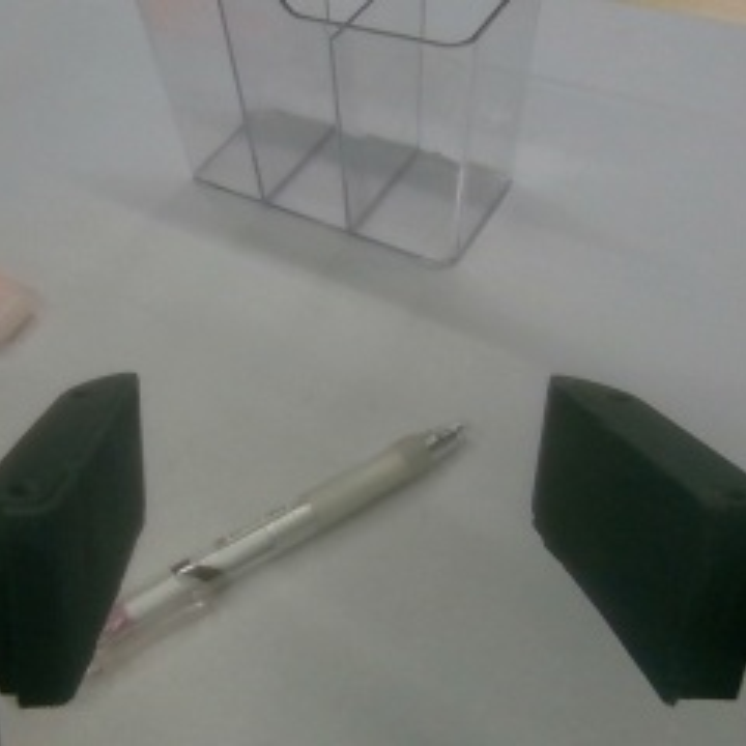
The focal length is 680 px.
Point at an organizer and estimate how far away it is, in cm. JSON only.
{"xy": [346, 101], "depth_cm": 21.6}
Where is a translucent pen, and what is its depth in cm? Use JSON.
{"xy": [166, 601], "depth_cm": 19.1}
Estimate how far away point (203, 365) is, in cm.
24.1
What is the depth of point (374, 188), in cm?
24.0
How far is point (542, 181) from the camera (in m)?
0.27
